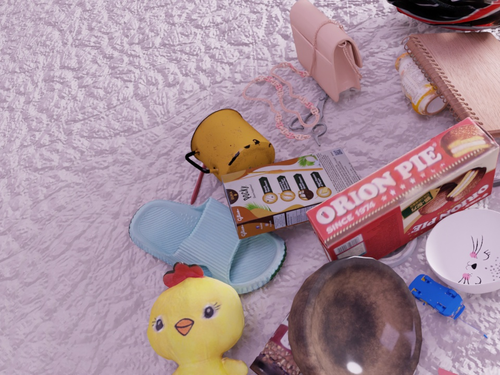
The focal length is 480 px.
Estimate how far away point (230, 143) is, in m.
0.69
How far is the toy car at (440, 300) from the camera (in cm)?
59.6
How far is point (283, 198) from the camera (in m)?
0.67
